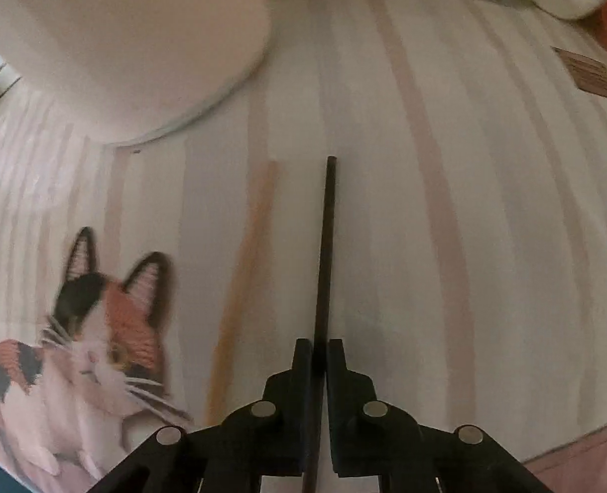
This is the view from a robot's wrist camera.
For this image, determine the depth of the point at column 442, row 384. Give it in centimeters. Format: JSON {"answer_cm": 13.9}
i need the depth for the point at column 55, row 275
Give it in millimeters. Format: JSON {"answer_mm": 203}
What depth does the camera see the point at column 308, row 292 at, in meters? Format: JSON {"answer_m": 0.164}
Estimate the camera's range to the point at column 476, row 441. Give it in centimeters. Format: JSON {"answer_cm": 5.7}
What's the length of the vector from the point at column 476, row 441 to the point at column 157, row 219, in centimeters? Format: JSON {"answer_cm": 20.6}
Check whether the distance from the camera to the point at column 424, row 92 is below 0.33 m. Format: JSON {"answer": true}
